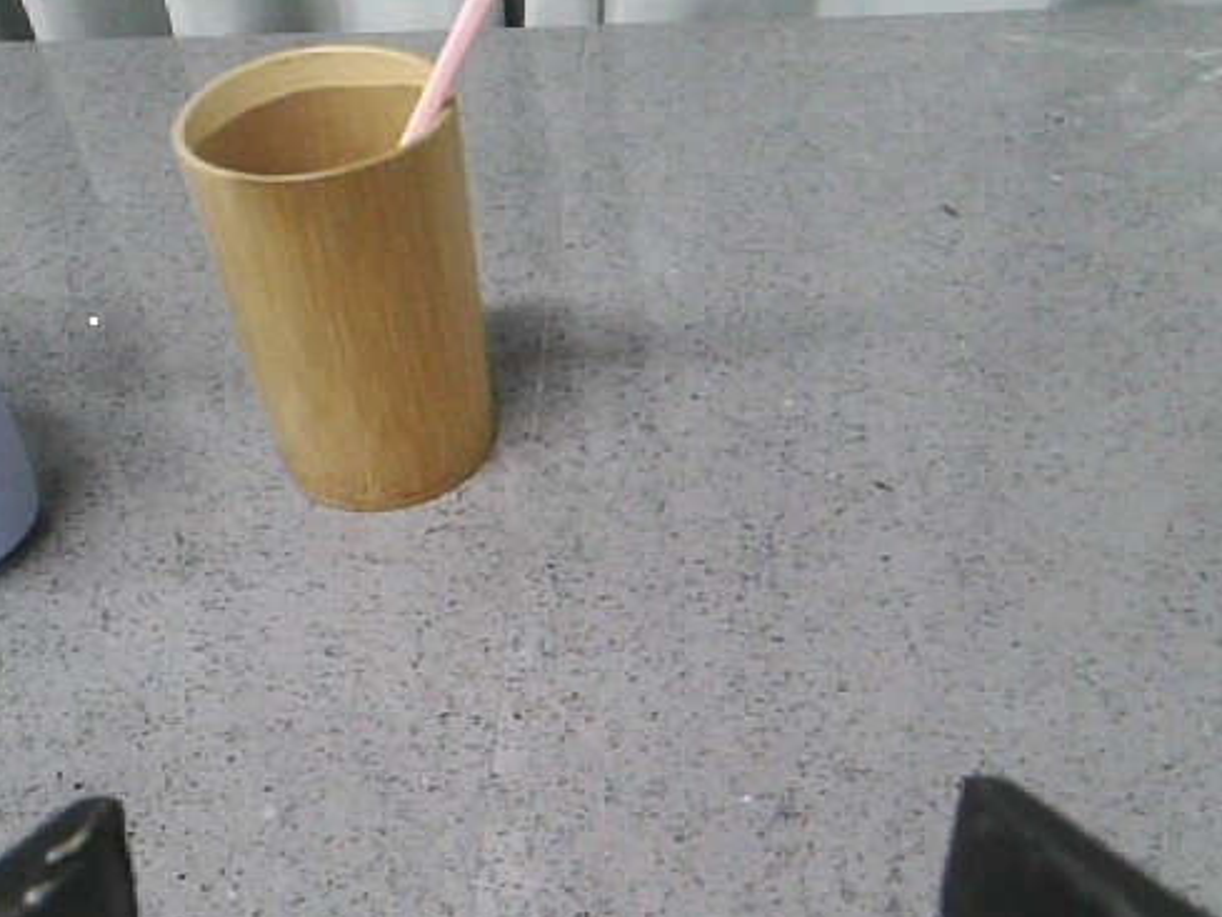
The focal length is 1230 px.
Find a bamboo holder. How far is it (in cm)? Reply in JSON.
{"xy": [336, 228], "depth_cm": 34.1}
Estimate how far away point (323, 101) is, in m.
0.39
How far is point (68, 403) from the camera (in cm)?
47.9
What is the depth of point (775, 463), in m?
0.43
